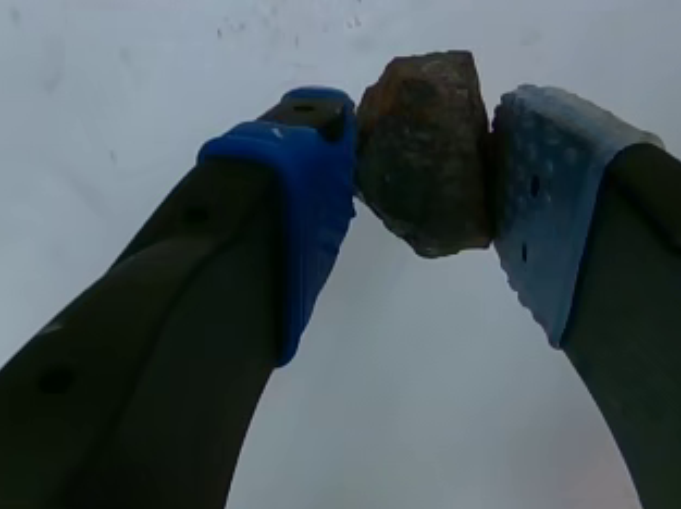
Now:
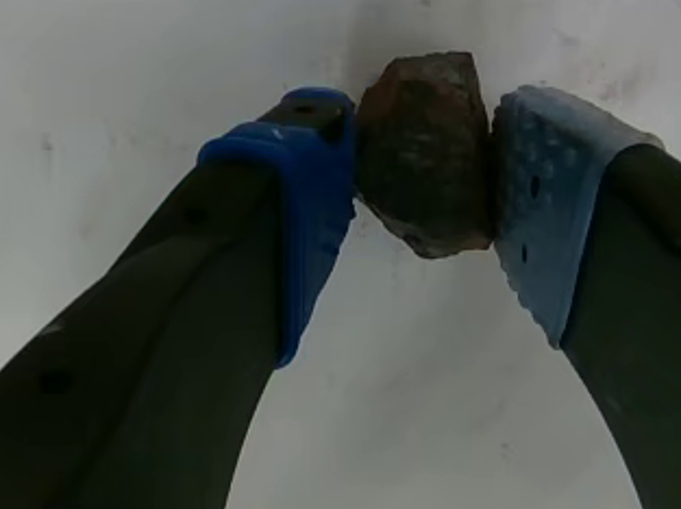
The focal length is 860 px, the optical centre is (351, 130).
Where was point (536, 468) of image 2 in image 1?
[434, 276]
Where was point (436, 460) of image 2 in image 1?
[351, 277]
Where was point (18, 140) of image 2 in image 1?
out of view
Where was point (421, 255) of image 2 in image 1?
moved
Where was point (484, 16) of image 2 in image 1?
out of view
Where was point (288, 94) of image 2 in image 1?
moved
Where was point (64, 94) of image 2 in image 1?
out of view
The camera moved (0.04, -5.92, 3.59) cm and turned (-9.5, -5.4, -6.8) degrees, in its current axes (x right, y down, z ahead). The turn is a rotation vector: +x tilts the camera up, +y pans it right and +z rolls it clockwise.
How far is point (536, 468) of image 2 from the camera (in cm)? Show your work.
In image 1: (434, 276)
Lens distortion: small
With the camera's turn undone = (434, 276) rotated by (9.5, 5.4, 6.8) degrees = (505, 147)
Shift in y = 147 − 468 = -321 px
Pixels from centre = 147 − 130 = 17 px
Depth = (focal length × move down − pixels from centre × move ahead) ÷ shift = (860 × (-5.92) − 17 × 3.59) ÷ (-321) = (-5091.2 − 61.03) ÷ (-321) = -5152.23 ÷ (-321) = 16.1 cm
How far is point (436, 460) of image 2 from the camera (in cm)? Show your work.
In image 1: (351, 277)
Lens distortion: small
With the camera's turn undone = (351, 277) rotated by (9.5, 5.4, 6.8) degrees = (423, 137)
Shift in y = 137 − 460 = -323 px
Pixels from centre = 137 − 130 = 7 px
Depth = (focal length × move down − pixels from centre × move ahead) ÷ shift = (860 × (-5.92) − 7 × 3.59) ÷ (-323) = (-5091.2 − 25.13) ÷ (-323) = -5116.33 ÷ (-323) = 15.8 cm
